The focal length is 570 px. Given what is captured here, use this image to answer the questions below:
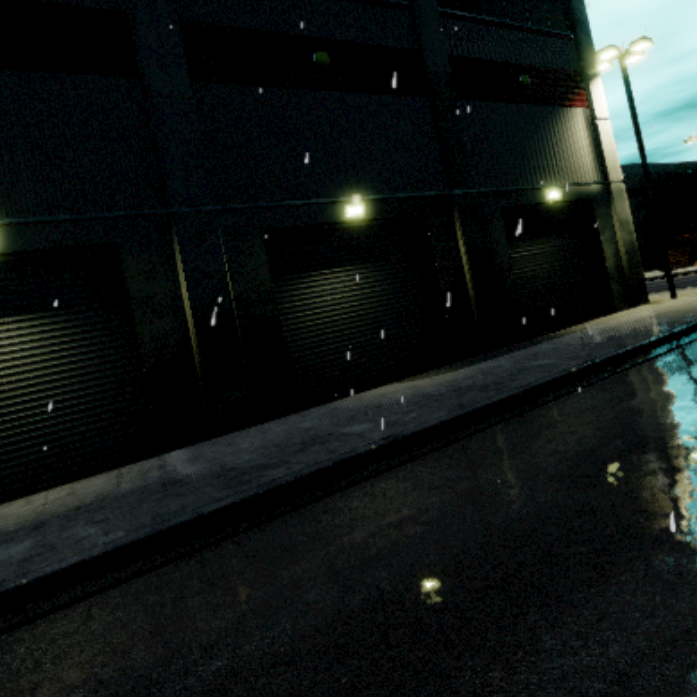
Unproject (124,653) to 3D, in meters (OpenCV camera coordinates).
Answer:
(-1.70, 2.35, 5.19)

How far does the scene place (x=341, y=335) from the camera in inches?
593

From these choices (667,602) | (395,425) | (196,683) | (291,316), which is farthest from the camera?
(291,316)

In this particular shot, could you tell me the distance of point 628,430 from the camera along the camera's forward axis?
7.31 meters

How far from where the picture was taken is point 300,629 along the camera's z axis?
15.6 ft

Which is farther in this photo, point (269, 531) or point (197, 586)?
point (269, 531)

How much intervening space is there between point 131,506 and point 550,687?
22.4 feet

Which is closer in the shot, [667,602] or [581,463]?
[667,602]

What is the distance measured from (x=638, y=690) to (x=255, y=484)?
5.86m

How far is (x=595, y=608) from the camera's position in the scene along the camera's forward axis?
12.8ft

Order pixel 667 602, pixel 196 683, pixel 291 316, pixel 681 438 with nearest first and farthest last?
pixel 667 602 → pixel 196 683 → pixel 681 438 → pixel 291 316

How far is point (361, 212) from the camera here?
1491cm

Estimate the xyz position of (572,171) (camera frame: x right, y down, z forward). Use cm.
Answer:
(822, -651, 1944)

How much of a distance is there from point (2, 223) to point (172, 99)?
4.24 meters

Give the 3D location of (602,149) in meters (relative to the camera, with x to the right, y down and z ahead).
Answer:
(9.77, -7.63, 20.09)

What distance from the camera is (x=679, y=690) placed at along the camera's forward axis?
119 inches

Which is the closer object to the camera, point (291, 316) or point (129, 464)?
point (129, 464)

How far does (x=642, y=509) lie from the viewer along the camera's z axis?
5062mm

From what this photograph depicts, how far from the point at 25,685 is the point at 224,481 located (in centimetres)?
391

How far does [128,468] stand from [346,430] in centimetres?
433

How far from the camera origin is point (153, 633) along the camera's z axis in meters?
5.39

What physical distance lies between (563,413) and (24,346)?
32.7 ft

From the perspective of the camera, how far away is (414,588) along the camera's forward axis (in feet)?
15.9
